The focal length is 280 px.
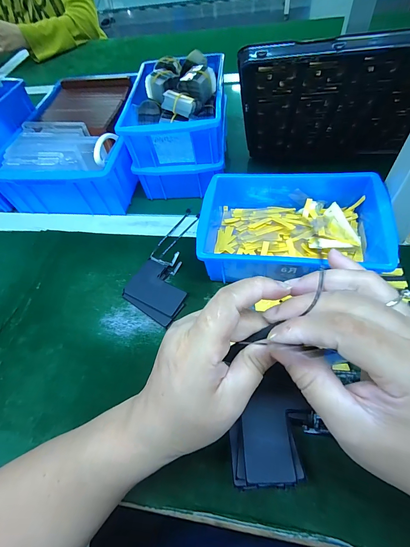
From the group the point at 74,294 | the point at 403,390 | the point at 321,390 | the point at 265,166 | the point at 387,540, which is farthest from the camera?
the point at 265,166

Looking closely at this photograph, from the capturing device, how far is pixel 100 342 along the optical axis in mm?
325

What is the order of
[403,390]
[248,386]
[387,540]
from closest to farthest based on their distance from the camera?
[403,390]
[248,386]
[387,540]

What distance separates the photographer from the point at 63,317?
34.9 centimetres

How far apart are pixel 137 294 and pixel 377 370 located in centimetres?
27.7

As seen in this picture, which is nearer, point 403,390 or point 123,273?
point 403,390

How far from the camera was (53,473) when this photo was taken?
190 mm

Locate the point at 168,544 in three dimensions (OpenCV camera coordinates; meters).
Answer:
(-0.042, 0.319, 0.330)

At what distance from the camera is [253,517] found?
0.226 m

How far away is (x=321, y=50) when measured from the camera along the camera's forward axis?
0.234 meters

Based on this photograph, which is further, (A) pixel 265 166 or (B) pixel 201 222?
(A) pixel 265 166

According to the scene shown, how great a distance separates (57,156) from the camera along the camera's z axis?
1.379 feet

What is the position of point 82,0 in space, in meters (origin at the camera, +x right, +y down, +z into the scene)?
(-0.383, -0.853, 0.875)

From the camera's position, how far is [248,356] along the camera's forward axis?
0.171 metres

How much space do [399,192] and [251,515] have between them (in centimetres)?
32.9

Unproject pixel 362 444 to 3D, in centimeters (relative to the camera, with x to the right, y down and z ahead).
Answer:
(7.4, 8.0, 13.2)

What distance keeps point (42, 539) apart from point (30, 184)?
1.309 feet

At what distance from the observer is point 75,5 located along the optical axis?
904 mm

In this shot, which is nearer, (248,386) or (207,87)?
(248,386)

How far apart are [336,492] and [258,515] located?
0.067 meters

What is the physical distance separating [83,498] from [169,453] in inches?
2.50

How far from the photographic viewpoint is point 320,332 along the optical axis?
0.446 feet

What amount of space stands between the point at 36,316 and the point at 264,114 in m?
0.386
